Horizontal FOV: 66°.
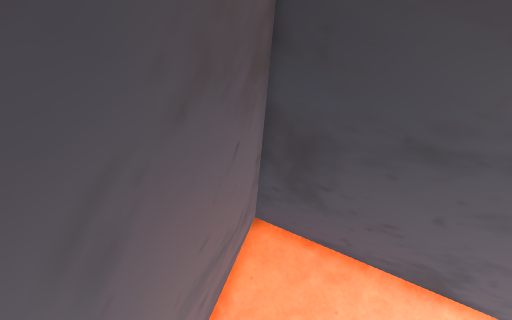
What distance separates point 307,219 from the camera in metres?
1.023

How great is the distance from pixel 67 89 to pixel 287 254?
1.008m

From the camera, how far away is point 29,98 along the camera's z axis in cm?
16.4

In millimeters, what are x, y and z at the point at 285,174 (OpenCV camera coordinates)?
(64, 31, 856)

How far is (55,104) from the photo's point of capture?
18.0 centimetres

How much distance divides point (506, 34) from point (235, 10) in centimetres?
27.0

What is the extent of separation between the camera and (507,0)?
36.7 cm

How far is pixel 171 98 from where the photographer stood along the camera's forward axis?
0.297m

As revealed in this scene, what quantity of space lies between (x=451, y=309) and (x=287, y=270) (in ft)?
1.486

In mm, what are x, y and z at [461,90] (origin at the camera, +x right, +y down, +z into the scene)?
(246, -83, 476)

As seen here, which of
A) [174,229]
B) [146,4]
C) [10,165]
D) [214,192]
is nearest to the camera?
[10,165]

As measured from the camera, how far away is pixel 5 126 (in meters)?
0.157

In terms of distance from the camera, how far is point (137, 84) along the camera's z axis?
0.242m

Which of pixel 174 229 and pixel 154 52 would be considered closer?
pixel 154 52

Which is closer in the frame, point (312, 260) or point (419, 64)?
point (419, 64)

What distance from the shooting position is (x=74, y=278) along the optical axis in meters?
0.259

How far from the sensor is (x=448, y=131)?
1.782 ft

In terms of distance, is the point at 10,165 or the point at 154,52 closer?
the point at 10,165

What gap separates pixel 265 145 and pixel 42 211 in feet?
1.969

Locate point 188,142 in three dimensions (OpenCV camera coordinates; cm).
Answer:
(-6.3, -1.6, 37.0)

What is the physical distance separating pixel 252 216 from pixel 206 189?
61.9 centimetres

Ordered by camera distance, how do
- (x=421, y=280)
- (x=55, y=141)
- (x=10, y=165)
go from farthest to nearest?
1. (x=421, y=280)
2. (x=55, y=141)
3. (x=10, y=165)

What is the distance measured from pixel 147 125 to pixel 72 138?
0.256ft
